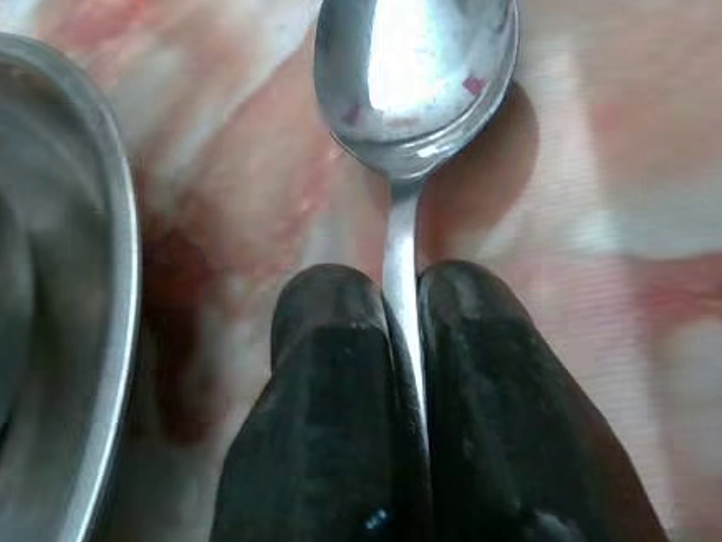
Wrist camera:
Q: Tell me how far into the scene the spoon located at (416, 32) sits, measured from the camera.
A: Relative to the camera, the spoon located at (416, 32) sits at a depth of 128 mm.
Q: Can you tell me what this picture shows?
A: Two black gripper fingers are on either side of a shiny metal spoon's handle, above a surface patterned in red, pink and white, with part of a round metal dish or bowl at the left.
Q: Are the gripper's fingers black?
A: Yes, they are black
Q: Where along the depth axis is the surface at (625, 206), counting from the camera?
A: The distance from the camera to the surface at (625, 206) is 117 mm.
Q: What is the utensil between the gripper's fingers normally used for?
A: Eating or stirring food
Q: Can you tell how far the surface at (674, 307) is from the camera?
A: In this image, the depth of the surface at (674, 307) is roughly 106 mm.
